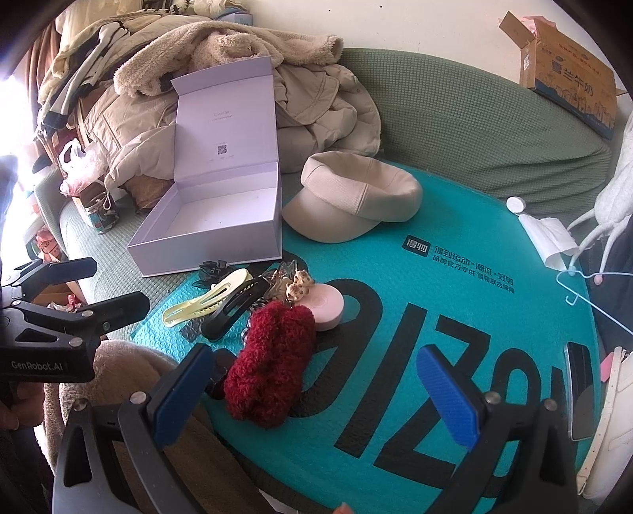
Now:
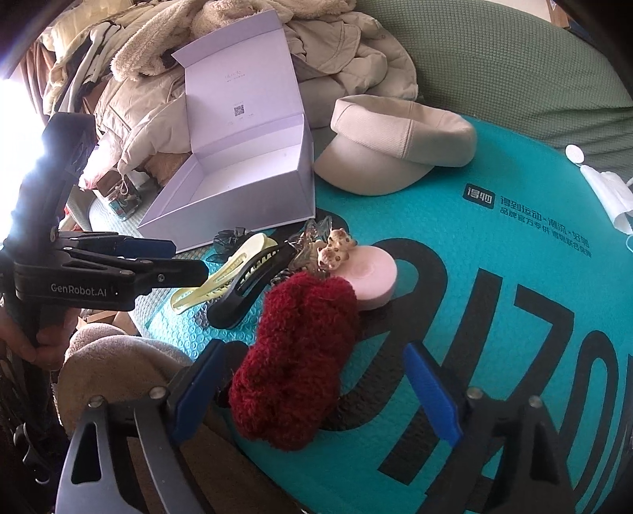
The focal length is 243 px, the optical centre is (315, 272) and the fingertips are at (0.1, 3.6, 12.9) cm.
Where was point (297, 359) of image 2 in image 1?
[277, 358]
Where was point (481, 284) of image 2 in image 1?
[409, 315]
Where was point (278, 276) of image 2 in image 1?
[256, 302]
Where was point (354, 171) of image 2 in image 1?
[316, 221]
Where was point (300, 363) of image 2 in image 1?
[278, 360]
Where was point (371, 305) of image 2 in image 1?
[324, 327]
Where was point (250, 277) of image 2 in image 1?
[234, 301]
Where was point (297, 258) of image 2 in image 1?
[271, 290]
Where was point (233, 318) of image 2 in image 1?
[220, 332]
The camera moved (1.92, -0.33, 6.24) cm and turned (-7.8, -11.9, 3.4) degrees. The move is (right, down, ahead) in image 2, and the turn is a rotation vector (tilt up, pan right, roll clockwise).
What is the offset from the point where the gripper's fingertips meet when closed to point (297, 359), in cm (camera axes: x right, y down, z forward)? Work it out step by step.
In image 1: (277, 358)
Lens distortion: too large to triangulate
Depth ≈ 11.2 cm
Right of the camera ≈ -0.8 cm
Down from the camera ≈ 4.2 cm
Offset = (right, down, depth) − fingertips = (-0.8, 4.2, 11.2) − (0.1, 3.6, 12.9) = (-0.9, 0.6, -1.7) cm
Between the fingers? yes
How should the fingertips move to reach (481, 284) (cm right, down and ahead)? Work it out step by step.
In image 1: (409, 315)
Lens distortion: too large to triangulate
Depth ≈ 16.2 cm
Right of the camera ≈ 13.3 cm
Down from the camera ≈ 1.0 cm
Offset = (right, down, depth) − fingertips = (13.3, 1.0, 16.2) − (0.1, 3.6, 12.9) = (13.2, -2.6, 3.3) cm
Between the fingers? no
